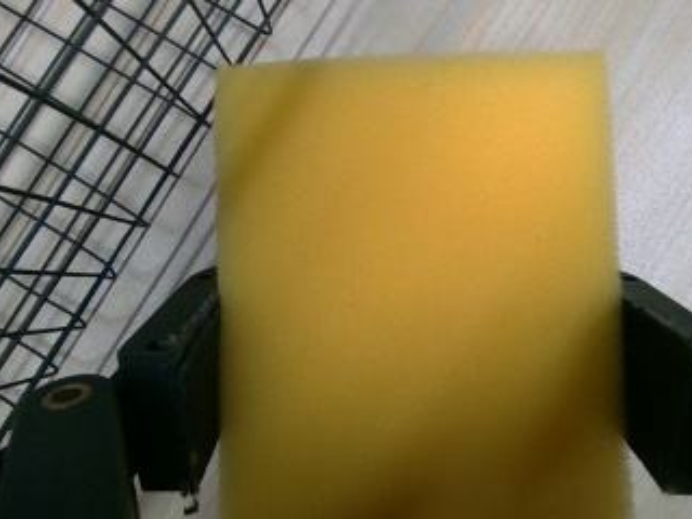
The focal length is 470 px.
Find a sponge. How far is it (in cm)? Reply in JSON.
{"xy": [411, 293], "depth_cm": 7.0}
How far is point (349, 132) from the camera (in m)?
0.071
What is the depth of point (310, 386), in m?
0.071
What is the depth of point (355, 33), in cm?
11.1
